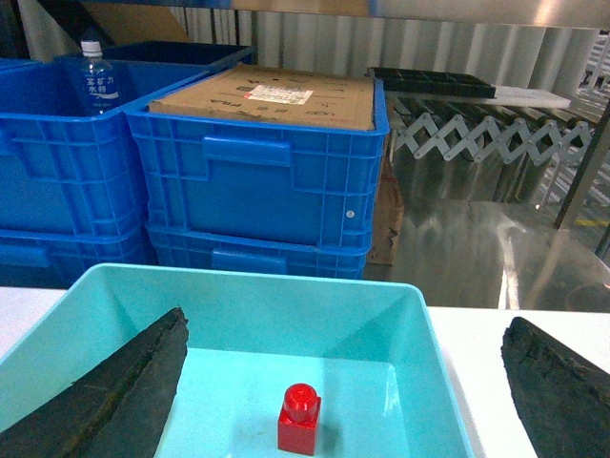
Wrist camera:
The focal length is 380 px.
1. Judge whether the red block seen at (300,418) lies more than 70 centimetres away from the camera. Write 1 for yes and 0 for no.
0
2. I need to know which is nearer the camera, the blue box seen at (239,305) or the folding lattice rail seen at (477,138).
the blue box
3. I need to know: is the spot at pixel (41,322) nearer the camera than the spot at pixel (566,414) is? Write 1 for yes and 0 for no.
0
